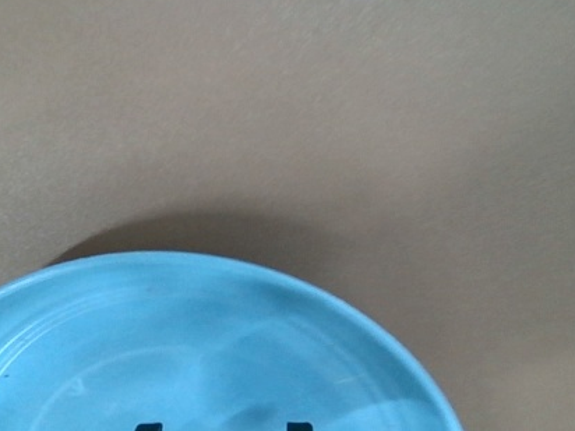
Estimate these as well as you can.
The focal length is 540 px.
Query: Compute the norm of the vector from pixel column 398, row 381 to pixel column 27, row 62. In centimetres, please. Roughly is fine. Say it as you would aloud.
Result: fifteen centimetres
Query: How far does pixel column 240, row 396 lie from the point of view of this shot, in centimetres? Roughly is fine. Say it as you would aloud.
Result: eighteen centimetres
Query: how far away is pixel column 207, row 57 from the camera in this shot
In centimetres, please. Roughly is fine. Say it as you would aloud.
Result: sixteen centimetres
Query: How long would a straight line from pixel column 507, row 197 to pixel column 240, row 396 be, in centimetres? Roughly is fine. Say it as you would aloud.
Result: eleven centimetres
